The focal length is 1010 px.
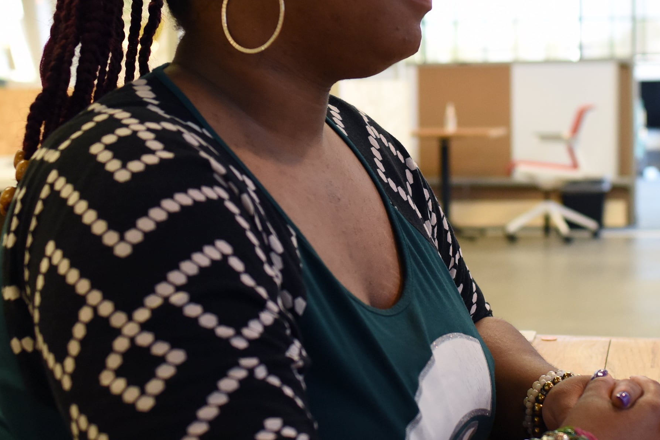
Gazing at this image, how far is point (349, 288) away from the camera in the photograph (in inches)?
33.4

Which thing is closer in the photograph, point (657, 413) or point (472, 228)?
point (657, 413)

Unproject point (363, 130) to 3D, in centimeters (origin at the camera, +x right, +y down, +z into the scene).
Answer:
(4, -10, 114)

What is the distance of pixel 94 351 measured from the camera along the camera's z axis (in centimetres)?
64

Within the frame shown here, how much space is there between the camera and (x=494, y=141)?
8624mm

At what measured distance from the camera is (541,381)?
102 centimetres

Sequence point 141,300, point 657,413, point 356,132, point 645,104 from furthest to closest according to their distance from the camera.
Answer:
1. point 645,104
2. point 356,132
3. point 657,413
4. point 141,300

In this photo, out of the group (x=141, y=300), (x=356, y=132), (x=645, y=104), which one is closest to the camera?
(x=141, y=300)

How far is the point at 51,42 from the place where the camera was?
94 cm

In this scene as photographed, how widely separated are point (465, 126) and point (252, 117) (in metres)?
7.96

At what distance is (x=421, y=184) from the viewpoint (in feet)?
3.82

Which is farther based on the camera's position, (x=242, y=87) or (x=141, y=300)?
(x=242, y=87)

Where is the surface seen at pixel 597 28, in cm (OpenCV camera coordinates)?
(368, -263, 1359)

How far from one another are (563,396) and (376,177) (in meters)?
0.29

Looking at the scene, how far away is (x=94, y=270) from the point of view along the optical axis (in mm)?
651

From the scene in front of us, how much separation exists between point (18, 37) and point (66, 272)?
5308 mm

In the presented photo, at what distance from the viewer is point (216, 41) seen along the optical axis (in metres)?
0.90

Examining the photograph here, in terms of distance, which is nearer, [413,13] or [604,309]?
[413,13]

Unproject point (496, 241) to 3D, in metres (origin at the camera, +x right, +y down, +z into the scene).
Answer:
(1.28, 0.17, 7.67)

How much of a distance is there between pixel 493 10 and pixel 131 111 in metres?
13.3

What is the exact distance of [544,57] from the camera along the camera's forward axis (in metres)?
13.8

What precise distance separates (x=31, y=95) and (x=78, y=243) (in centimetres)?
441

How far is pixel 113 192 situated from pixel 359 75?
322 millimetres
